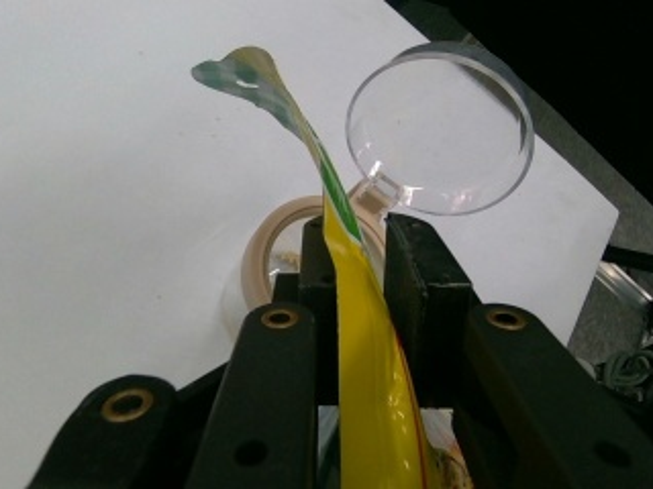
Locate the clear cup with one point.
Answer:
[439,127]

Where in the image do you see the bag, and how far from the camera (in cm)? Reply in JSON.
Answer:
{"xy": [368, 357], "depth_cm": 7.9}

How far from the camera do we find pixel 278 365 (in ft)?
0.212

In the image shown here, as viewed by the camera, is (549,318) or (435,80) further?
(549,318)

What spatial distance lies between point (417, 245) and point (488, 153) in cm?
11.6

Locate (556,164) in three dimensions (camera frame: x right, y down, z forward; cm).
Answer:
(22.3, -7.8, 43.2)

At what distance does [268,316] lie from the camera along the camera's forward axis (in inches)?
3.02

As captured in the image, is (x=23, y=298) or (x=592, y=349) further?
(x=592, y=349)

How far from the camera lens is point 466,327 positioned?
0.080 meters

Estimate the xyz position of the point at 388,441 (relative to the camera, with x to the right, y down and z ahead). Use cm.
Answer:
(1.0, 3.2, 7.1)

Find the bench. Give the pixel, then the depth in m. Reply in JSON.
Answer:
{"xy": [41, 204], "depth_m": 0.262}

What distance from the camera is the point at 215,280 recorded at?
0.285 m

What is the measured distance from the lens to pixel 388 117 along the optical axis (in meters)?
0.202

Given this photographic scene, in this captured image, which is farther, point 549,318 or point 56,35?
point 549,318

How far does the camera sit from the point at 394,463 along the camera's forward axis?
0.228ft

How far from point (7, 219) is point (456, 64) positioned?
0.255 metres

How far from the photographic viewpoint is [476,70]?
0.546 feet

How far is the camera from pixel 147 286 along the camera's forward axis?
0.884 ft

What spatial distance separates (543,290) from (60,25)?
422mm

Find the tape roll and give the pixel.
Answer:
[282,253]

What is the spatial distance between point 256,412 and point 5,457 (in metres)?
0.240
